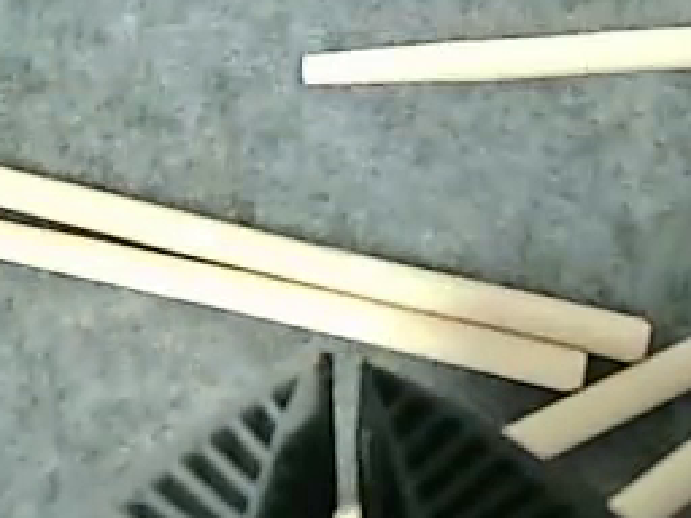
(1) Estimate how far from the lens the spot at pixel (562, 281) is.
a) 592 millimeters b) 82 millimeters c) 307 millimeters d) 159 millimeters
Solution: d) 159 millimeters
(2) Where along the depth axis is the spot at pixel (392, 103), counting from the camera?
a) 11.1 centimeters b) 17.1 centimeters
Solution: b) 17.1 centimeters
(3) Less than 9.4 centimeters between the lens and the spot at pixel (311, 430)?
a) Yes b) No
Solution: b) No
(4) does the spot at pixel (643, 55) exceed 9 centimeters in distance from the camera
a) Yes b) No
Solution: a) Yes
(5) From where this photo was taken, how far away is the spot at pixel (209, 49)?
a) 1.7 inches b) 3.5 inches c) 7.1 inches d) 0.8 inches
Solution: c) 7.1 inches
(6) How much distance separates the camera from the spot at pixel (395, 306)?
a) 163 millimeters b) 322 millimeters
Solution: a) 163 millimeters
